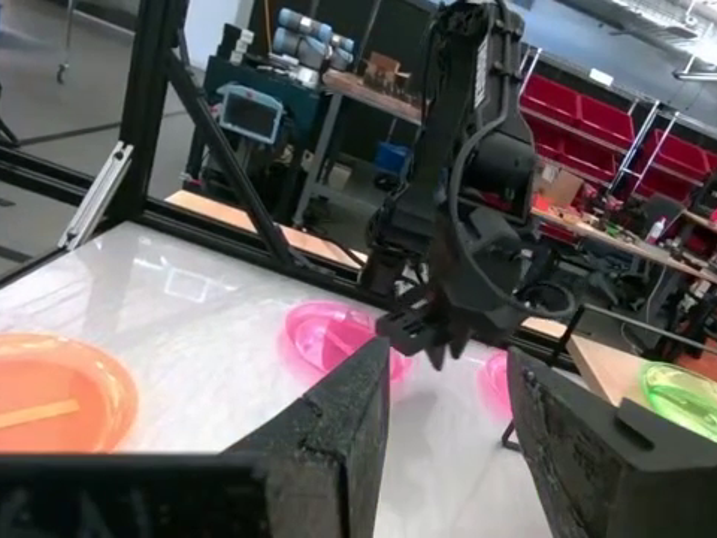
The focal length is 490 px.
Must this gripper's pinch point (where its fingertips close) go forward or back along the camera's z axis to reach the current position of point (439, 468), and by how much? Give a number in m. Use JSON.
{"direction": "forward", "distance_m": 0.333}

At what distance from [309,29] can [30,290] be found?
7.456 feet

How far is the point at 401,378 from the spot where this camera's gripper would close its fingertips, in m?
0.450

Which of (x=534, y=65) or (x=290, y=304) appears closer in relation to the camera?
(x=290, y=304)

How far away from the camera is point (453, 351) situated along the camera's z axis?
1.782ft

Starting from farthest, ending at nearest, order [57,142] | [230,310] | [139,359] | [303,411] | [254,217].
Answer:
[57,142], [254,217], [230,310], [139,359], [303,411]

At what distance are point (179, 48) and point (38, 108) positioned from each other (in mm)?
3357

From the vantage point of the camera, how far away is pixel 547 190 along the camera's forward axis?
3034 millimetres

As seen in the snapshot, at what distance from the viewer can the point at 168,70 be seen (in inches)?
22.76

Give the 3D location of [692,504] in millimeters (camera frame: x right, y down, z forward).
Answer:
(33, 23, 44)

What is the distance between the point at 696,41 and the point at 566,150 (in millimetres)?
1739

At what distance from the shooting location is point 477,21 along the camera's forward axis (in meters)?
0.531

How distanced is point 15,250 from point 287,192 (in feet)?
4.195

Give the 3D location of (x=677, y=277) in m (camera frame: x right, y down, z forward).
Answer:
(2.236, 0.058, 3.203)

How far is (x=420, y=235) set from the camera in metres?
0.635

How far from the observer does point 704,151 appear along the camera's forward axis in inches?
149.54

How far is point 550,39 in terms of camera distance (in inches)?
173.32

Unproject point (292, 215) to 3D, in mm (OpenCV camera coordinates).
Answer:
(-374, -302, 2798)

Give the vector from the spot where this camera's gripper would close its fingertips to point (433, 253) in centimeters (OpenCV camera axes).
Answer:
(5.3, -3.4, 34.8)

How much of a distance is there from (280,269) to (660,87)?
4.994 meters

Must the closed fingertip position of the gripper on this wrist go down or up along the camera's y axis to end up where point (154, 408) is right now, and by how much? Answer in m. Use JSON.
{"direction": "down", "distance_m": 0.092}

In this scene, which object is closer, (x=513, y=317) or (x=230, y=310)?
(x=513, y=317)

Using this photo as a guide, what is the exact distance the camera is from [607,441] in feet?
0.196

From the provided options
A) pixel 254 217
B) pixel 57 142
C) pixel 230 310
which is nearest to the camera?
pixel 230 310

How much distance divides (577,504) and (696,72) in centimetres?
549.7

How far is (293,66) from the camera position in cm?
246.8

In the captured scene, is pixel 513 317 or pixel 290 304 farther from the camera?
pixel 290 304
